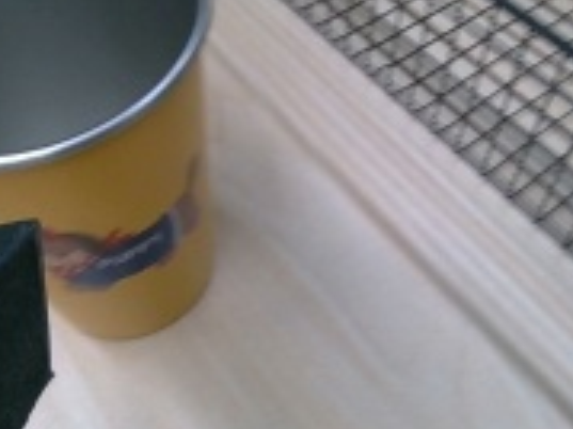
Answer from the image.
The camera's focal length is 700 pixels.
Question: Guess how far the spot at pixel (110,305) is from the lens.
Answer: Close to 20.3 centimetres.

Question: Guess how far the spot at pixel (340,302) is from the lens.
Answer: Close to 23.7 centimetres.

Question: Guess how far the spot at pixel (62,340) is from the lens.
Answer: Close to 23.2 centimetres.

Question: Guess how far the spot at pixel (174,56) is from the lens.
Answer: Close to 19.2 centimetres.

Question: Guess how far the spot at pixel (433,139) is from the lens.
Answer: Close to 27.4 centimetres.

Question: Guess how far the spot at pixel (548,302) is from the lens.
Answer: Close to 23.4 centimetres.

